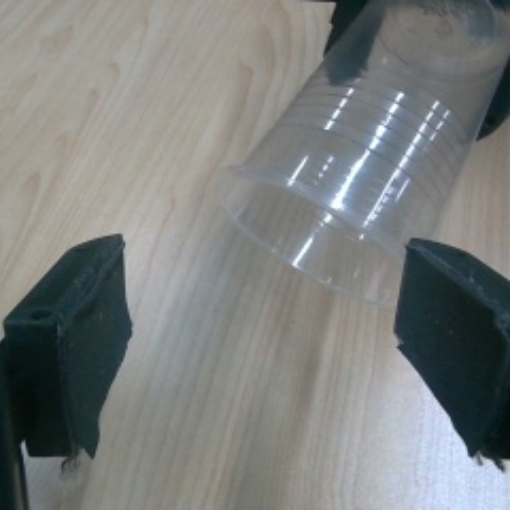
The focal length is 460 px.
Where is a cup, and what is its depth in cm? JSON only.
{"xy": [338, 190], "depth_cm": 12.2}
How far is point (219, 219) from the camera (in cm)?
25.3
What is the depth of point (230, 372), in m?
0.20
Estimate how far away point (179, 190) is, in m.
0.27
